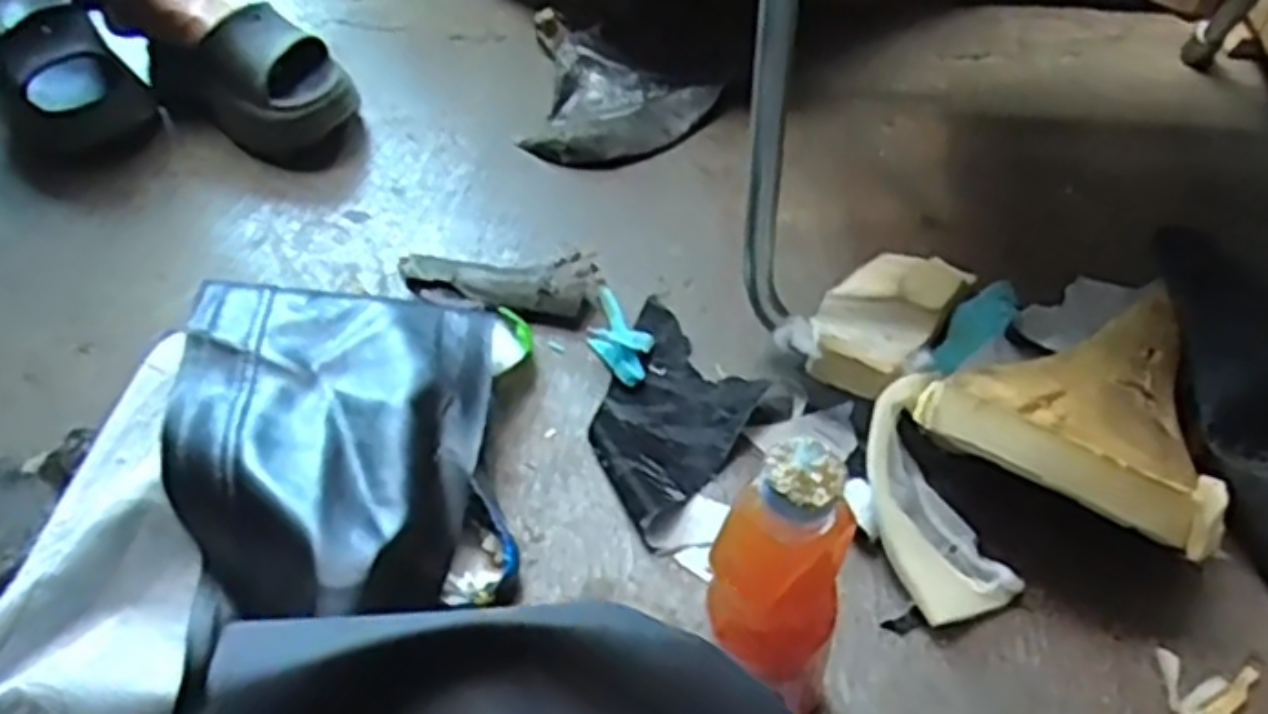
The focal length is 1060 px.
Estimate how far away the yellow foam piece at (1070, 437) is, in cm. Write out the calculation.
Edges: (911, 417), (1171, 300)
Real size ≈ 17.7 cm
Size in pixels = √((1171 - 911)² + (417 - 300)²) = 285 px
Depth = focal length · real size / size in pixels = 1060 · 17.7 / 285 = 65.8 cm
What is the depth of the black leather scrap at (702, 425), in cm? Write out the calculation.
Edges: (762, 378), (651, 553)
Real size ≈ 14.5 cm
Size in pixels = √((762 - 651)² + (553 - 378)²) = 207 px
Depth = focal length · real size / size in pixels = 1060 · 14.5 / 207 = 74.3 cm
